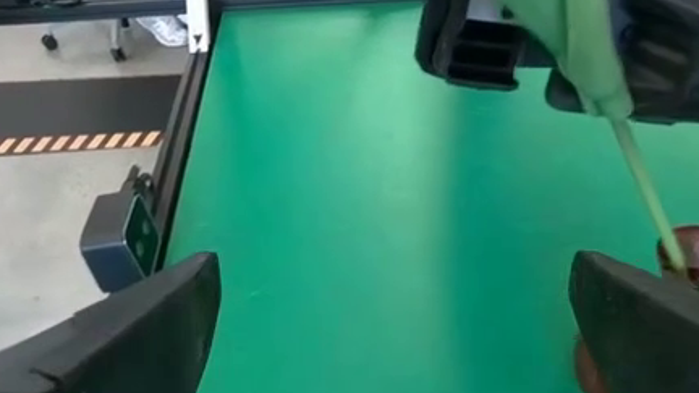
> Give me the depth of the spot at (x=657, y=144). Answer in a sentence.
From the viewpoint of this photo, the spot at (x=657, y=144) is 44.7 centimeters away.
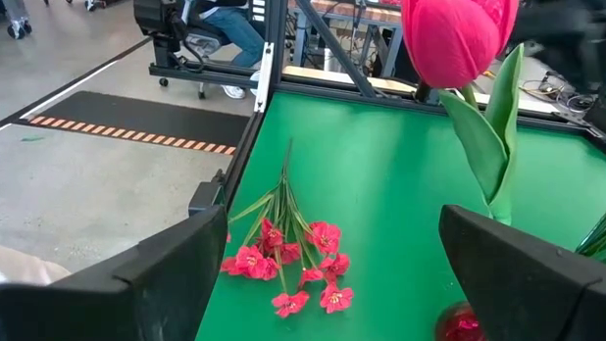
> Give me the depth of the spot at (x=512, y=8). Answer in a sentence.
From the viewpoint of this photo, the spot at (x=512, y=8) is 12.9 centimeters away.
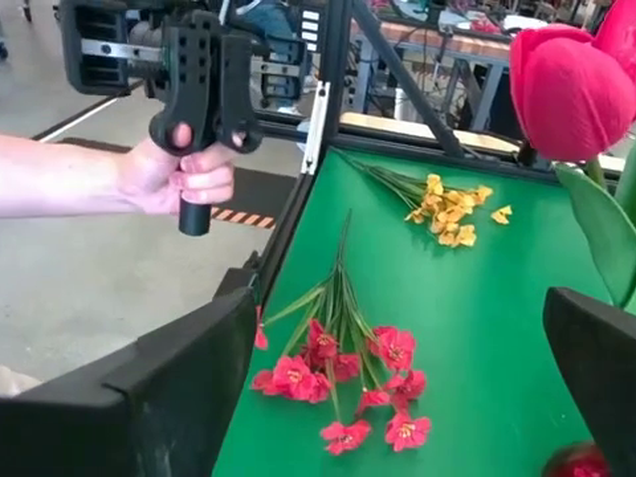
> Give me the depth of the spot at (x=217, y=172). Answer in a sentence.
From the viewpoint of this photo, the spot at (x=217, y=172) is 34.8 centimeters away.
